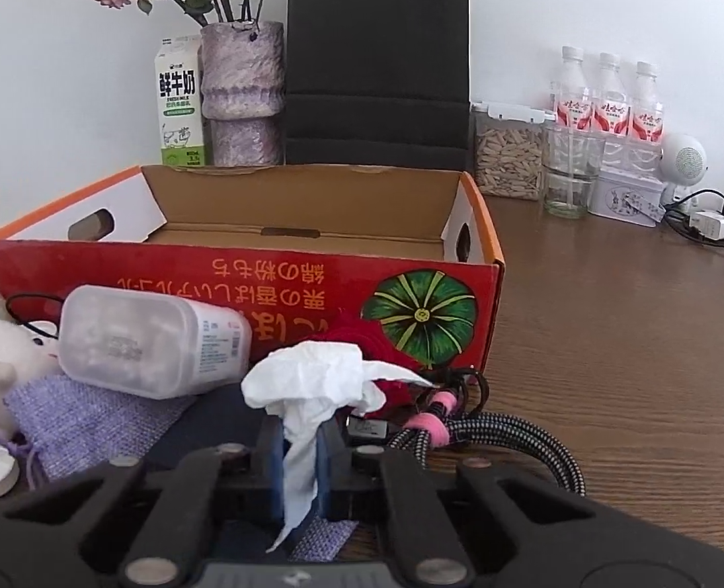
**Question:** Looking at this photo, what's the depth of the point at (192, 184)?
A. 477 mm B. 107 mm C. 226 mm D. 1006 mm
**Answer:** A

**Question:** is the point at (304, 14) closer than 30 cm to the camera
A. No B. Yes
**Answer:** A

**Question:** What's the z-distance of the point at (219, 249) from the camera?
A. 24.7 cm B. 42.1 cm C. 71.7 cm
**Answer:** A

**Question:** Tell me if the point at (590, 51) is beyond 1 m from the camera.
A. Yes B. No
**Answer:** B

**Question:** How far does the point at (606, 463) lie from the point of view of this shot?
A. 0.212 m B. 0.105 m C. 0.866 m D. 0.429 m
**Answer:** A

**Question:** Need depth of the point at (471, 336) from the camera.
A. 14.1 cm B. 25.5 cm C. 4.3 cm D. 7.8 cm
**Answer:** B

